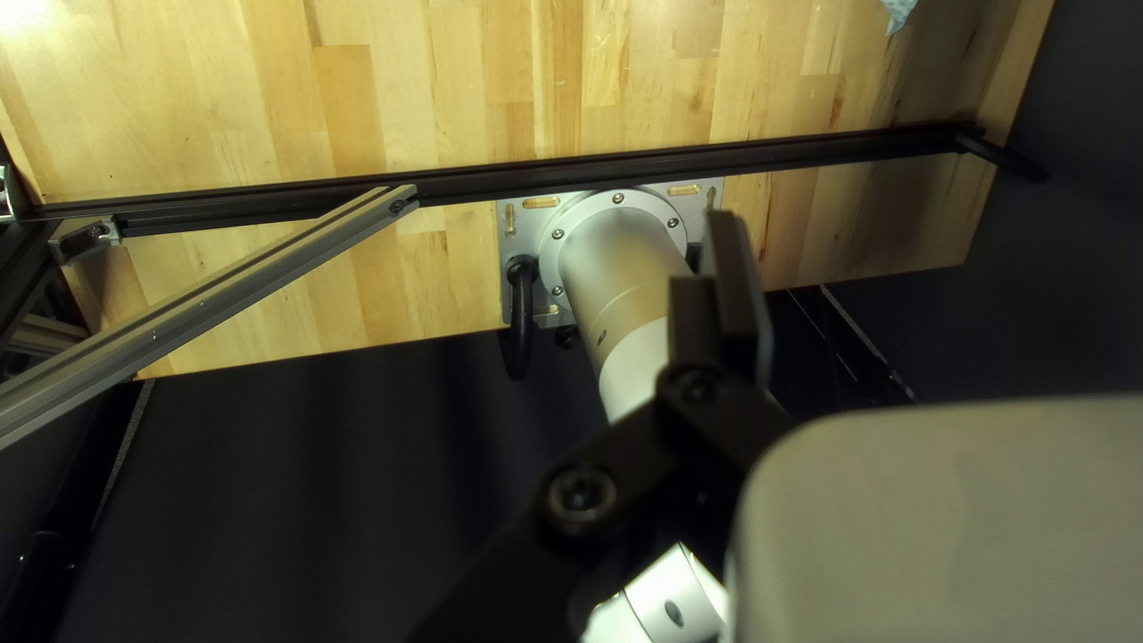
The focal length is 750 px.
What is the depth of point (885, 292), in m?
0.883
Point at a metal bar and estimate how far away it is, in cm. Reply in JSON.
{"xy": [157, 214], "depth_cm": 49.2}
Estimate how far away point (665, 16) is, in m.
0.532
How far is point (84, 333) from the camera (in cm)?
53.1
